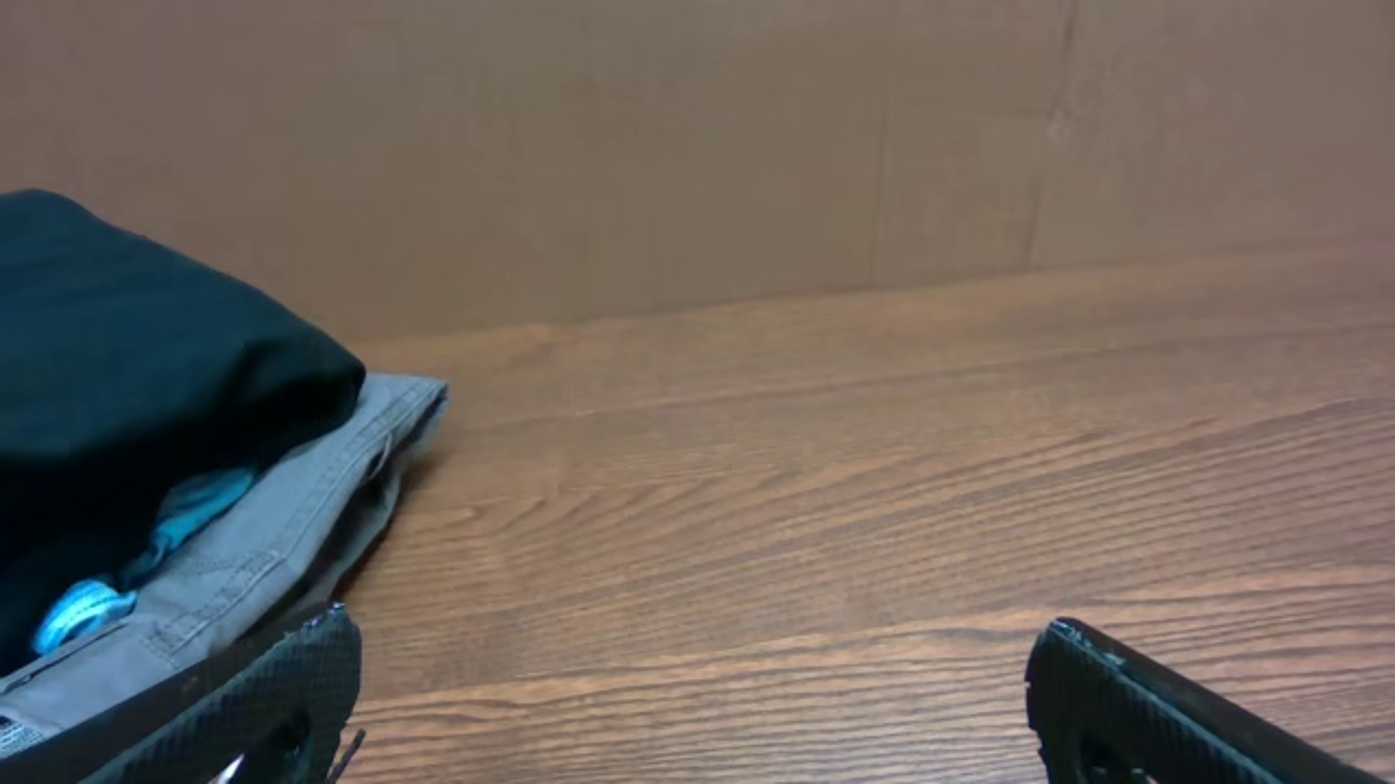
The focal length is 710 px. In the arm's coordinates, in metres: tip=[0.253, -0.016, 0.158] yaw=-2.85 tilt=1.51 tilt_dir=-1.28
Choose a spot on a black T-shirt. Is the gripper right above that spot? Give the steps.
Black T-shirt: pixel (131, 393)
Where the gripper would land: below the picture
Gap right in the picture: about -0.209 m
Gap up in the picture: about 0.156 m
Picture right, in the arm's axes = (cos(yaw), sin(yaw)) = (cos(-2.85), sin(-2.85)) = (-0.958, -0.287)
Picture up, in the arm's axes = (-sin(yaw), cos(yaw)) = (0.287, -0.958)
Move = gap right * picture right + gap up * picture up = -0.209 * (-0.958, -0.287) + 0.156 * (0.287, -0.958) = (0.245, -0.089) m
New position = tip + move = (0.253, -0.016) + (0.245, -0.089) = (0.498, -0.105) m
Length of the move = sqrt(0.245^2 + (-0.089)^2) = 0.261 m
Lined up (within 0.02 m)? 0.261 >= 0.02, so no
